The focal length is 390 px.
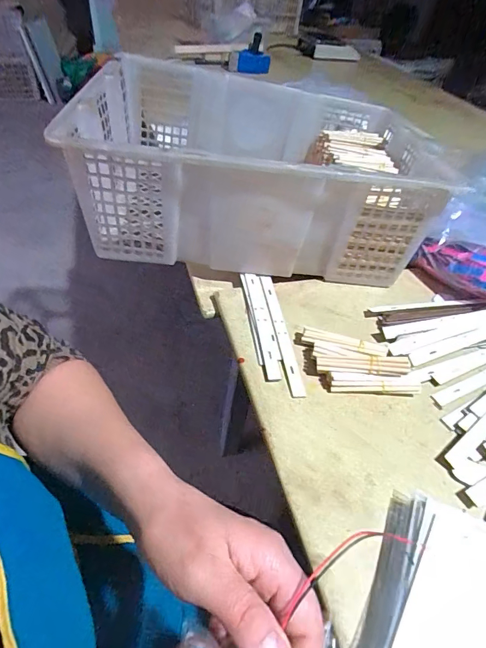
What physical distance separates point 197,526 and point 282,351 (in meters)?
0.270

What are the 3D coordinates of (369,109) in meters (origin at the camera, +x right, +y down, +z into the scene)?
(0.226, -0.383, 0.701)

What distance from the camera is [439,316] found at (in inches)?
20.52

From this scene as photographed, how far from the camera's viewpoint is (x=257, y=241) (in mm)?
515

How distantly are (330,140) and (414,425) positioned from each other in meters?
0.490

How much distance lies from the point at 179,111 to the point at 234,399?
1.670 feet

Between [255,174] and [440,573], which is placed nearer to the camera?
[440,573]

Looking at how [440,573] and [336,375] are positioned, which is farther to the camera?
[336,375]

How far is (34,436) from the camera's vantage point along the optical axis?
0.326 meters

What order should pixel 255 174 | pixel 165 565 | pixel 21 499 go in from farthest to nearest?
1. pixel 255 174
2. pixel 21 499
3. pixel 165 565

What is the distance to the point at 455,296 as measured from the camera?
57.2cm

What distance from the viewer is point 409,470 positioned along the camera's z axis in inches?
15.07

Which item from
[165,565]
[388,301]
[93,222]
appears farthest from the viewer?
[388,301]

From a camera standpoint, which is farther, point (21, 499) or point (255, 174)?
point (255, 174)

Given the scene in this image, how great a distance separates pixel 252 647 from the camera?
0.613ft

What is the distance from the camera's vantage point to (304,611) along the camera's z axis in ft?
0.687

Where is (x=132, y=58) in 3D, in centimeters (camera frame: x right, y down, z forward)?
(-18.4, -44.2, 65.5)

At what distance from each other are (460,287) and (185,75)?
56.1cm

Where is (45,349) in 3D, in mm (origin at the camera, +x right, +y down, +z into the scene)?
(-172, 23, 341)

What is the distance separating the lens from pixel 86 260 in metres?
0.540

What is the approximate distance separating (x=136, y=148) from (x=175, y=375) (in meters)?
0.362

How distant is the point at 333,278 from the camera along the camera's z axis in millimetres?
564

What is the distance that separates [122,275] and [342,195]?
0.311m
